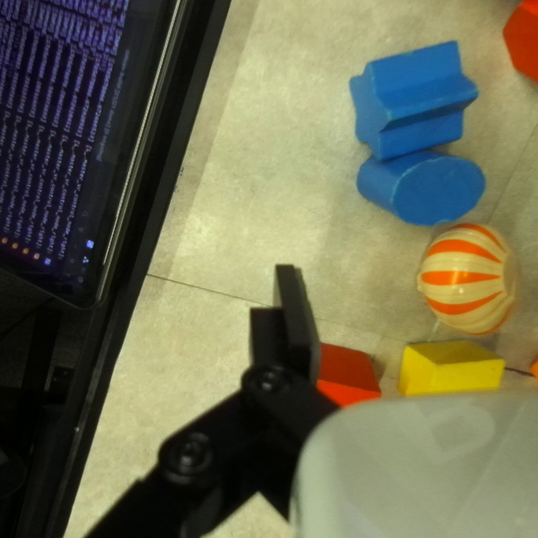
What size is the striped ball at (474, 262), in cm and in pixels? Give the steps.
Real size ≈ 5.1 cm
Edge pixels: (452, 326), (488, 226)
Apparent size = √((488 − 452)² + (326 − 226)²) = 106 px
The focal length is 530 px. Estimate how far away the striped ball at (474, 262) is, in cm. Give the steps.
Distance from the camera = focal length × real size / apparent size = 530 × 5.1 / 106 = 25.5 cm
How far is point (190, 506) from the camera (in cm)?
9.1
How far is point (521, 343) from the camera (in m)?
0.33
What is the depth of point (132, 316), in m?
0.28
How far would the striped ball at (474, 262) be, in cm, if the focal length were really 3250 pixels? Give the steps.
Distance from the camera = focal length × real size / apparent size = 3250 × 5.1 / 106 = 156.4 cm
